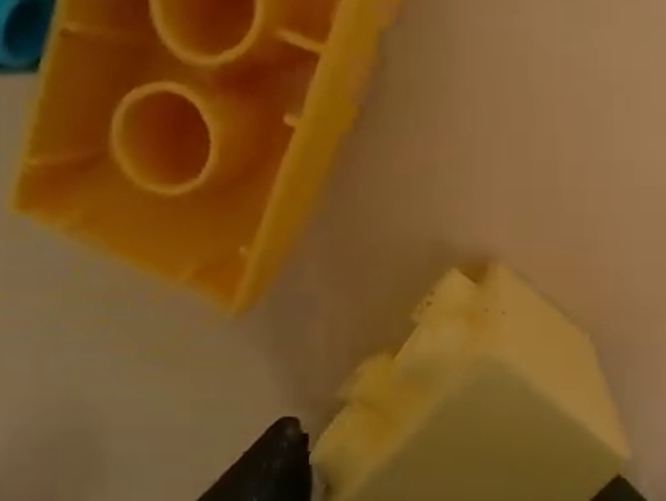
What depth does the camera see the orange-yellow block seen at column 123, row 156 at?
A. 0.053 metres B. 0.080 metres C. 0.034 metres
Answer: B
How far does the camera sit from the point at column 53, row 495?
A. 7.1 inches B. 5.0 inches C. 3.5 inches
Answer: B
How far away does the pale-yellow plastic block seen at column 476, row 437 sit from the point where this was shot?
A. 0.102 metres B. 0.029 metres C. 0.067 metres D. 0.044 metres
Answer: C
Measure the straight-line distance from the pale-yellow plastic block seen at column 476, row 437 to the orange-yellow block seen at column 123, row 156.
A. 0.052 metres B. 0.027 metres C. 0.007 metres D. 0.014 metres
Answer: A
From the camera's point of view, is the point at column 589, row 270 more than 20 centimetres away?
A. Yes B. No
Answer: B
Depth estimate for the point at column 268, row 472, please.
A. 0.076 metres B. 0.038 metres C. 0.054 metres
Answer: A
